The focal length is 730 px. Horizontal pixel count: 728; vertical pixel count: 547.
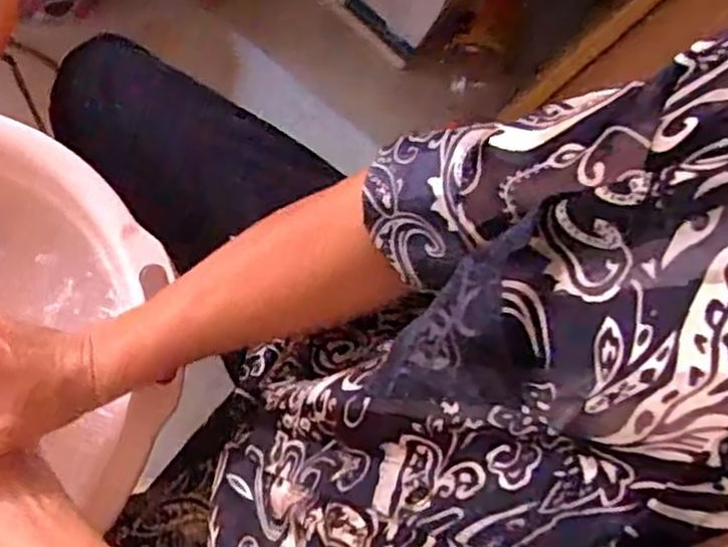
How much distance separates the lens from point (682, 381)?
242mm

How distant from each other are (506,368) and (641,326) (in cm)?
4.6

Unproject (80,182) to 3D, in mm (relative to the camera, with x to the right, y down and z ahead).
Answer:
(-215, -68, 517)

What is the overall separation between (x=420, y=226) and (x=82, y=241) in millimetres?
290

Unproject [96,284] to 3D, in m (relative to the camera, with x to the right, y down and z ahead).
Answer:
(-0.213, 0.009, 0.552)

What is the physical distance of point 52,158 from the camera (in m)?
0.514

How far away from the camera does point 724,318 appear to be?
0.242 meters

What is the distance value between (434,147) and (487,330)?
0.141 meters

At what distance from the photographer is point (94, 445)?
19.63 inches

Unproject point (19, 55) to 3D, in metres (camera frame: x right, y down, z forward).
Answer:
(-0.558, -0.354, 1.071)

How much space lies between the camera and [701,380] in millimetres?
238

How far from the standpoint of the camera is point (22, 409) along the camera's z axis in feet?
1.358

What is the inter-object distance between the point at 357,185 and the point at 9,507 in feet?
0.932

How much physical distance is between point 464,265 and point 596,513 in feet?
0.345

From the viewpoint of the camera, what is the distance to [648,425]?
0.776ft

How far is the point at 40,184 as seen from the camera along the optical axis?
52.5cm

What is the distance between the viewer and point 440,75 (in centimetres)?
129.7
